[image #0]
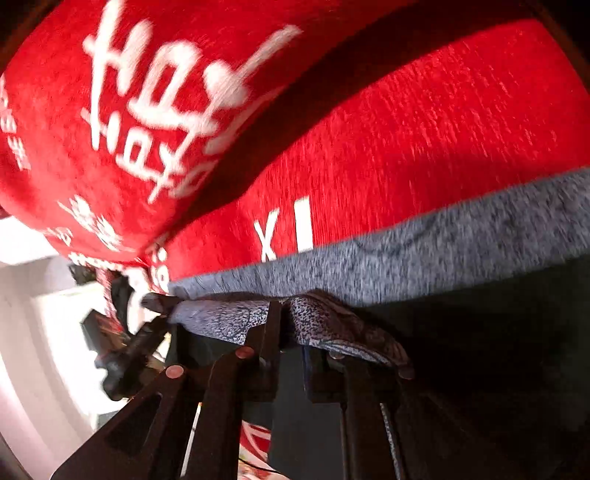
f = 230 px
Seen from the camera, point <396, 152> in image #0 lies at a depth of 11 centimeters.
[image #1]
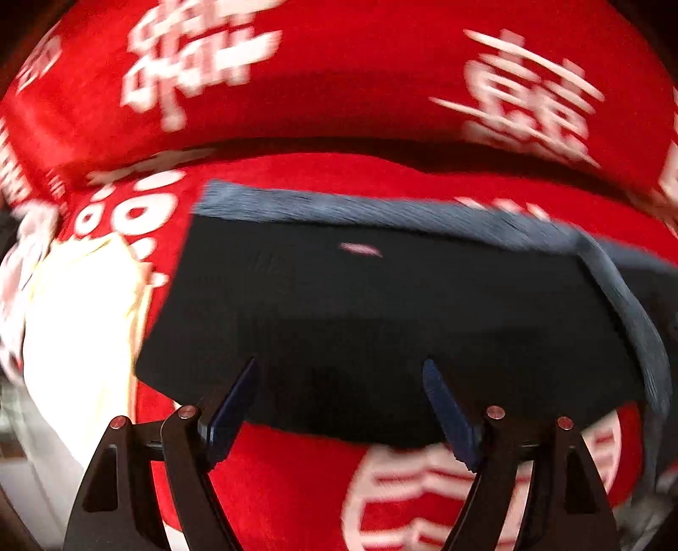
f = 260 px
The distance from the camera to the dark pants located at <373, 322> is 17 centimeters.
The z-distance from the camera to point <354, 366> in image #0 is 7 centimeters.
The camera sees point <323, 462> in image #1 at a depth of 15 centimeters.
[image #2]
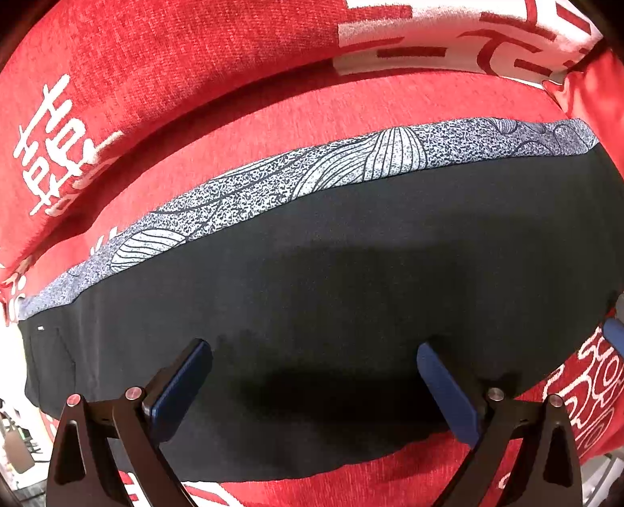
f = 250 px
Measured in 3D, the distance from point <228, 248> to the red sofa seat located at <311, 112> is 12 centimeters.
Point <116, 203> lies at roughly 21 centimeters from the camera.
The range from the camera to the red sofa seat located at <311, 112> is 17 centimeters.
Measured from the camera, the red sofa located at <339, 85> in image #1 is 17 centimeters away.
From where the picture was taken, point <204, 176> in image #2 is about 17 centimeters away.
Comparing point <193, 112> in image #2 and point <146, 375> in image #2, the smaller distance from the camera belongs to point <146, 375> in image #2.
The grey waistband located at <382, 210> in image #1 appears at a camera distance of 18 centimeters.
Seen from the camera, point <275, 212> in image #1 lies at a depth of 17 centimeters.
